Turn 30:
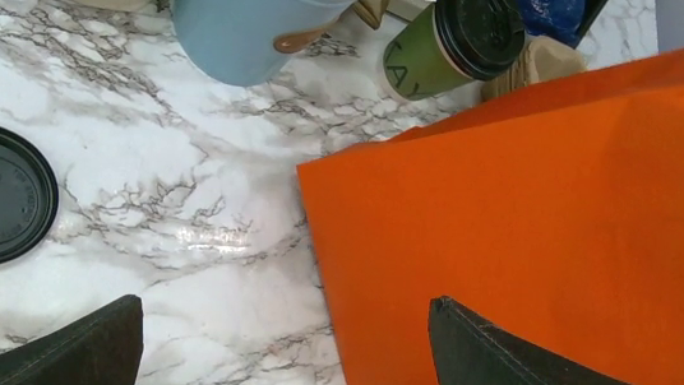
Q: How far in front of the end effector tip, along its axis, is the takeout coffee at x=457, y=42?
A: 11.8 in
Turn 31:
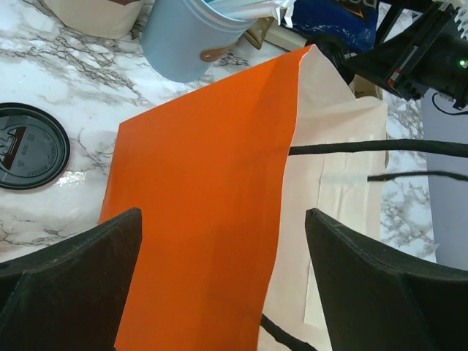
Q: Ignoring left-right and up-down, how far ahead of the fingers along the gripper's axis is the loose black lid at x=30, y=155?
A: 5.5 in
